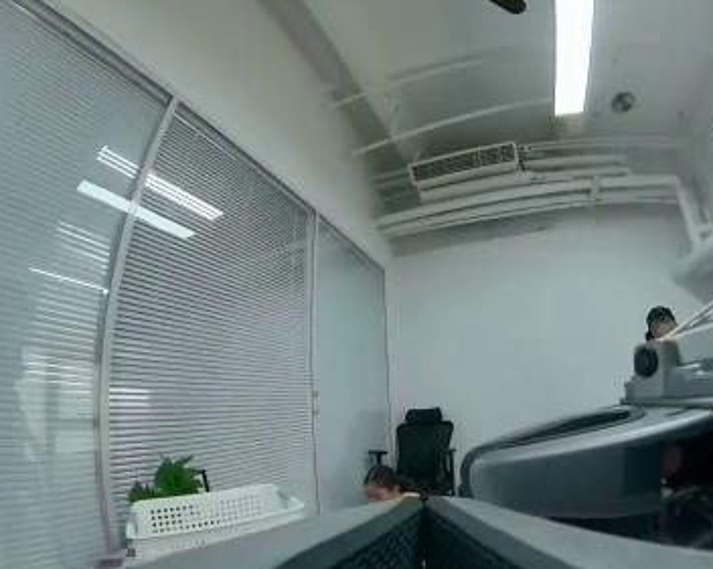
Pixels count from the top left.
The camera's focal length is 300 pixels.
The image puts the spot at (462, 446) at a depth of 2.25 meters.
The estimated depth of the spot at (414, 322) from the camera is 2.87 meters.
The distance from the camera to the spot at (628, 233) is 2.22 meters.
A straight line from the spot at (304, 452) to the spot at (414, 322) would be 1.66 meters long.
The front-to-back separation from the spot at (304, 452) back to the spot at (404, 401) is 1.06 meters.
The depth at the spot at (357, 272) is 2.54 meters.
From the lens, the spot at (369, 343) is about 2.48 meters away.
